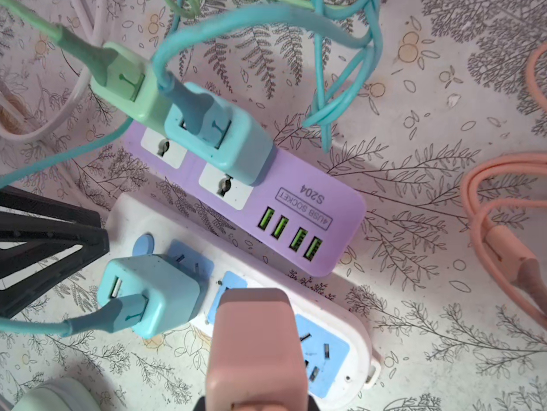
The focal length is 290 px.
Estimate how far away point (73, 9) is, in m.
0.25
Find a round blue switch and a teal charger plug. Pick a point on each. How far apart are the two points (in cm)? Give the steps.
Round blue switch: at (144, 245), depth ~ 19.3 cm
Teal charger plug: at (138, 276), depth ~ 14.6 cm
Difference in the image plane ~ 2.1 cm
Depth difference = 19.3 - 14.6 = 4.7 cm
Distance = sqrt(difference in the image plane**2 + depth difference**2) = sqrt(2.1**2 + 4.7**2) = 5.1 cm
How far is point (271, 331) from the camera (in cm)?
8.3
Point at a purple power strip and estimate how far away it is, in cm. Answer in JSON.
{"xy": [321, 206], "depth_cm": 16.0}
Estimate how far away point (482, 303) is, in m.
0.17
